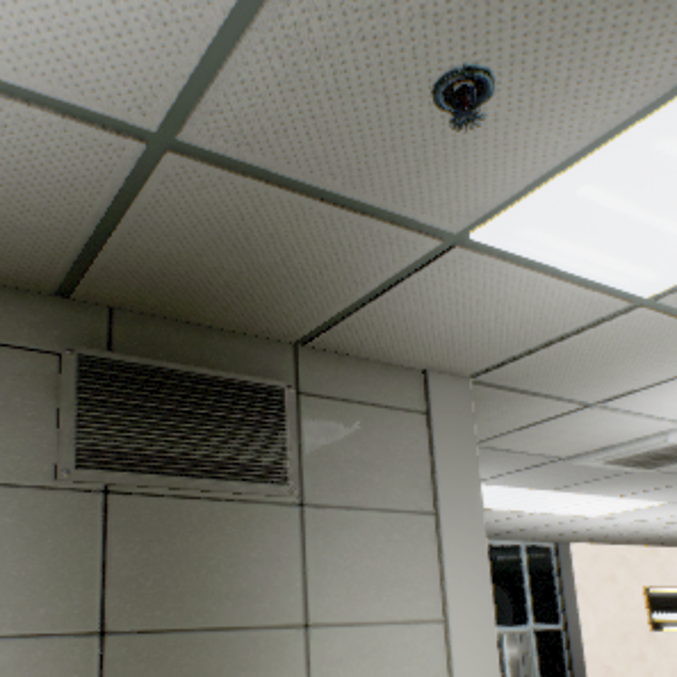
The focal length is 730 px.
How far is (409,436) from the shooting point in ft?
11.2

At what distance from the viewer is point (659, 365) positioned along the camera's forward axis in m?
3.71

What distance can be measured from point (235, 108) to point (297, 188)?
37 centimetres

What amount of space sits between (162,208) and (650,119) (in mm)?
1316

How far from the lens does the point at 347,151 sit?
200cm

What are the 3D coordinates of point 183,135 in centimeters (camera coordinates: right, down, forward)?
(-39, -49, 190)

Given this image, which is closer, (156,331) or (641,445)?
(156,331)

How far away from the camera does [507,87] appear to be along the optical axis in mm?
1832

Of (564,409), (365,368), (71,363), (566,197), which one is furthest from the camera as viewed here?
(564,409)

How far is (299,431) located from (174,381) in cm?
59

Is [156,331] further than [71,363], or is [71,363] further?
[156,331]

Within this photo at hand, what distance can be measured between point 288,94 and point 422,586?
219 centimetres

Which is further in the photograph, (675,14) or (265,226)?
(265,226)

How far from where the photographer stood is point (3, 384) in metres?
2.44

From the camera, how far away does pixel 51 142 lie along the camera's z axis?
1.88m

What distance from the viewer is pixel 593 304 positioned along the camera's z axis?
2982 mm

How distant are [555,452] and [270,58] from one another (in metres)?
4.31

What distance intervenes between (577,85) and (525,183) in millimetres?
380

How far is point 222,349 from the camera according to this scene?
2.99 meters

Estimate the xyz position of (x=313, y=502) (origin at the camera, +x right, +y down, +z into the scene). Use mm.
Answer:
(-109, 694, 2970)

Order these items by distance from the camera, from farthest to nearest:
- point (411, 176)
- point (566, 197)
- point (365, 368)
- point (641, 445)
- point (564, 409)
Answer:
point (641, 445)
point (564, 409)
point (365, 368)
point (566, 197)
point (411, 176)

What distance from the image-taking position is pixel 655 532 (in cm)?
1046

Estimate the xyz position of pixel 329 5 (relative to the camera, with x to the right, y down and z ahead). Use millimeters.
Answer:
(-24, -646, 1580)
